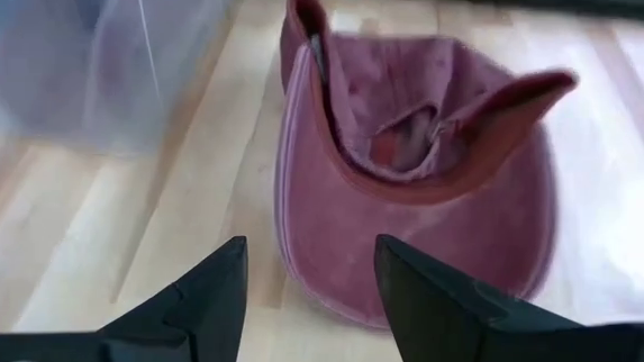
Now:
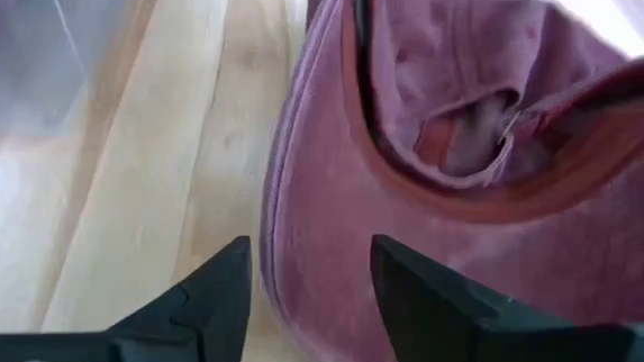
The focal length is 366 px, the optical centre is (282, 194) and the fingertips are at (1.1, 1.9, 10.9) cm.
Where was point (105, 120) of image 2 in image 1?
[173, 151]
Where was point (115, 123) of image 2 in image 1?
[180, 153]
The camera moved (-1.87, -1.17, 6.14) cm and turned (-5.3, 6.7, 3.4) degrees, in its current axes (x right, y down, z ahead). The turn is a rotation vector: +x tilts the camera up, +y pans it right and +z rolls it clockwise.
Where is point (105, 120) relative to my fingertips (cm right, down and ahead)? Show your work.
In image 1: (173, 151)
Lens distortion: small, but the point shifts too little to triangulate reliably
Depth: about 18.3 cm
Right of the camera = (x - centre x) * depth / focal length = (105 - 282) * 18.3 / 366 = -8.8 cm
Down from the camera = (y - centre y) * depth / focal length = (120 - 194) * 18.3 / 366 = -3.7 cm
Offset = (right, down, depth) - fingertips = (-8.8, -3.7, 18.3) - (1.1, 1.9, 10.9) = (-9.9, -5.6, 7.4) cm
Would closing now pinch that exact spot? no
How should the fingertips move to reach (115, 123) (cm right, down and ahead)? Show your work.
In image 1: (180, 153)
Lens distortion: small, but the point shifts too little to triangulate reliably
Depth: about 18.3 cm
Right of the camera = (x - centre x) * depth / focal length = (115 - 282) * 18.3 / 366 = -8.3 cm
Down from the camera = (y - centre y) * depth / focal length = (123 - 194) * 18.3 / 366 = -3.5 cm
Offset = (right, down, depth) - fingertips = (-8.3, -3.5, 18.3) - (1.1, 1.9, 10.9) = (-9.4, -5.4, 7.4) cm
Would closing now pinch that exact spot? no
